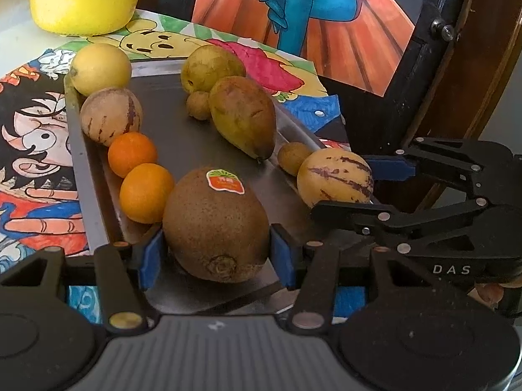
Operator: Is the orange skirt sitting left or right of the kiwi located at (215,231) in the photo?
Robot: right
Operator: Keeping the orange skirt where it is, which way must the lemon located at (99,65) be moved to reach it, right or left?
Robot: right
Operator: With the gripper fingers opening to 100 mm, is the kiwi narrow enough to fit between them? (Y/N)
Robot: Y
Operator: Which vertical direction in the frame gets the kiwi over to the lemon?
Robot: up
